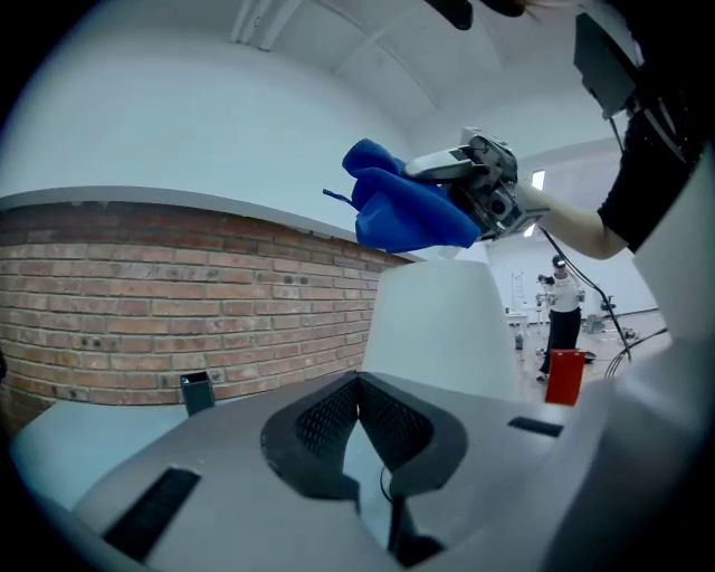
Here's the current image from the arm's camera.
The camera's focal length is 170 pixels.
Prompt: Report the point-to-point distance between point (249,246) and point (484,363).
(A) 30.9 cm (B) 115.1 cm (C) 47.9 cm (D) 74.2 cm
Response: D

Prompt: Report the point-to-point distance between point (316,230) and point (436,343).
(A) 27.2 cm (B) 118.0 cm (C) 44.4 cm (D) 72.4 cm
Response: D

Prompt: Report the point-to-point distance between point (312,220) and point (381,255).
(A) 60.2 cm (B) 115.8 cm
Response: A

